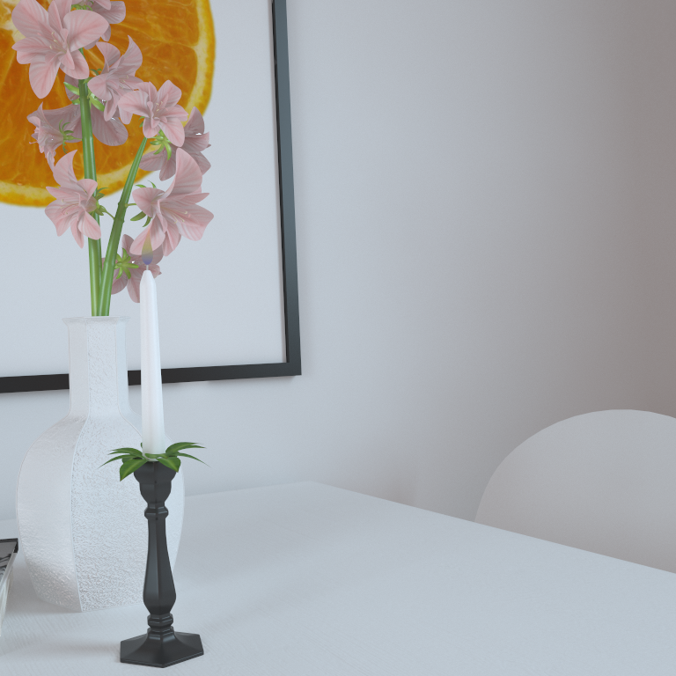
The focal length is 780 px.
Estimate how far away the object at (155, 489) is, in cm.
55.0
